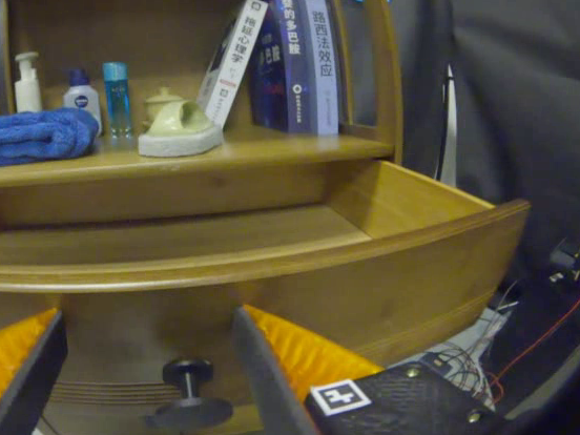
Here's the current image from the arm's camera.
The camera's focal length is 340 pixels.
1. whats closer to the camera the countertop @ (294, 151) or the dark-blue book @ (290, 54)
countertop
2. Need depth of the drawer @ (167, 286) from the camera. Answer in centimeters.
13.6
3. Looking at this photo, what's the depth of the spot at pixel (270, 226)? Answer in centimeters.
46.2
